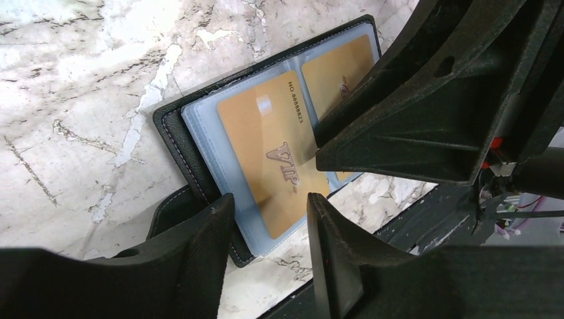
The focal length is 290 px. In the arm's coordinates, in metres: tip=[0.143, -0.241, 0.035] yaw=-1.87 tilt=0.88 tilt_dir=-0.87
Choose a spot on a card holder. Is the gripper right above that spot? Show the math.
Card holder: at (202, 191)
Spot straight below the gripper: (256, 192)
Gap right in the picture ≈ -0.028 m
Gap up in the picture ≈ 0.004 m
Picture right, in the arm's axes = (cos(yaw), sin(yaw)) = (cos(-1.87), sin(-1.87)) = (-0.295, -0.956)
Picture up, in the arm's axes = (-sin(yaw), cos(yaw)) = (0.956, -0.295)
Move = gap right × picture right + gap up × picture up = -0.028 × (-0.295, -0.956) + 0.004 × (0.956, -0.295) = (0.012, 0.026) m
Goal = tip + move = (0.143, -0.241) + (0.012, 0.026) = (0.155, -0.215) m
Distance to move = √(0.012² + 0.026²) = 0.029 m
Lined up (within 0.02 m)? 0.029 ≥ 0.02, so no
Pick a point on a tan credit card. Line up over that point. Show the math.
Tan credit card: at (265, 119)
Spot straight below the gripper: (256, 192)
Gap right in the picture ≈ 0.005 m
Gap up in the picture ≈ 0.041 m
Picture right, in the arm's axes = (cos(yaw), sin(yaw)) = (cos(-1.87), sin(-1.87)) = (-0.295, -0.956)
Picture up, in the arm's axes = (-sin(yaw), cos(yaw)) = (0.956, -0.295)
Move = gap right × picture right + gap up × picture up = 0.005 × (-0.295, -0.956) + 0.041 × (0.956, -0.295) = (0.038, -0.017) m
Goal = tip + move = (0.143, -0.241) + (0.038, -0.017) = (0.181, -0.258) m
Distance to move = √(0.038² + (-0.017)²) = 0.042 m
Lined up before moving (within 0.02 m)? 0.042 ≥ 0.02, so no
